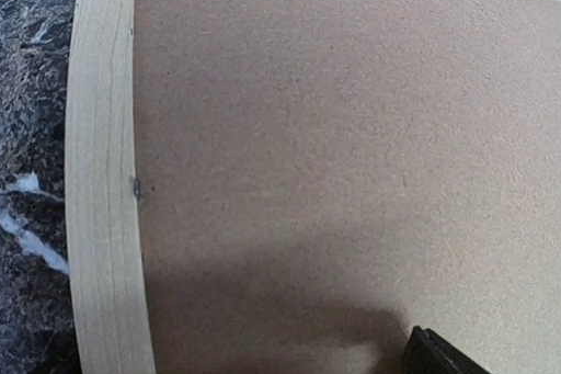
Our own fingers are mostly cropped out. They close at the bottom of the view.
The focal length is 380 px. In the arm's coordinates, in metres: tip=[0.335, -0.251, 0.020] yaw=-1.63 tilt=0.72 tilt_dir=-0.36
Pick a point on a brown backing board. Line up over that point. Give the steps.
Brown backing board: pixel (370, 128)
Going straight down, the gripper lands at: (251, 356)
Error right in the image ≈ 0.042 m
Error up in the image ≈ 0.070 m
Image right, in the arm's axes = (cos(yaw), sin(yaw)) = (cos(-1.63), sin(-1.63)) = (-0.059, -0.998)
Image up, in the arm's axes = (-sin(yaw), cos(yaw)) = (0.998, -0.059)
Move = error right * image right + error up * image up = 0.042 * (-0.059, -0.998) + 0.070 * (0.998, -0.059) = (0.067, -0.046) m
Goal = tip + move = (0.335, -0.251) + (0.067, -0.046) = (0.402, -0.297) m
Length of the move = sqrt(0.067^2 + (-0.046)^2) = 0.081 m
Already lined up (within 0.02 m)? 0.081 >= 0.02, so no
